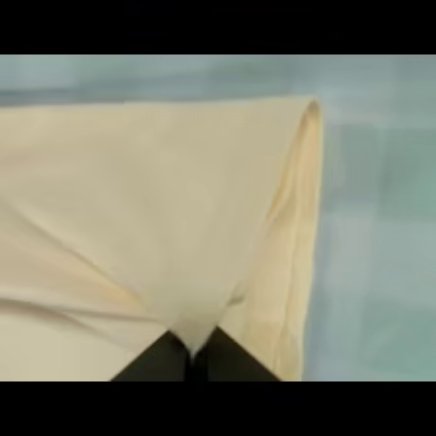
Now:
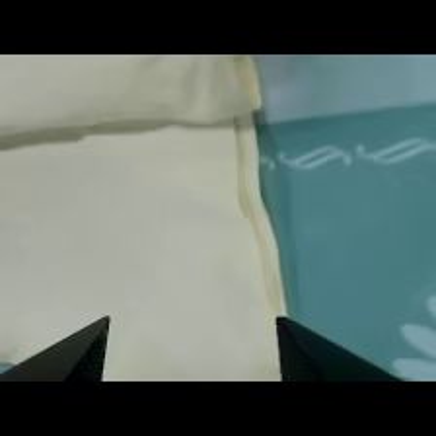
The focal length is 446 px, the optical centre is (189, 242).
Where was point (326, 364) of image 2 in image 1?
on the gripper
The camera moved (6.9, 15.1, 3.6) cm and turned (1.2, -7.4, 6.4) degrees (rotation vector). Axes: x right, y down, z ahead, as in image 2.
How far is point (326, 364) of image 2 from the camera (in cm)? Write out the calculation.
Match in image 1: it moves with the camera, so can't triangulate
Depth ≈ 14.5 cm
